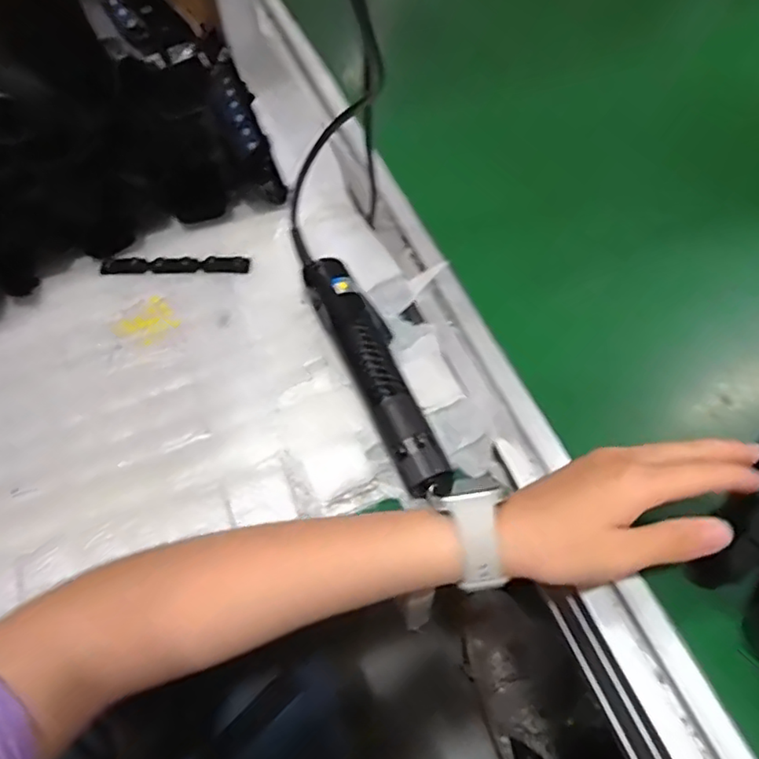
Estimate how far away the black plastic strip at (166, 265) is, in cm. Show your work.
Opposite edges: (100, 265), (250, 265)
Physical size across the view: about 12.6 cm
Size in pixels = 250 - 100 = 150 px
Focal length: about 610 px
Depth = focal length * physical size / size in pixels = 610 * 12.6 / 150 = 51.2 cm
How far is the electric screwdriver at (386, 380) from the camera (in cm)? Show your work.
Opposite edges: (320, 258), (440, 495)
Physical size across the view: about 19.0 cm
Size in pixels = sqrt((440 - 320)^2 + (495 - 258)^2) = 266 px
Depth = focal length * physical size / size in pixels = 610 * 19.0 / 266 = 43.6 cm
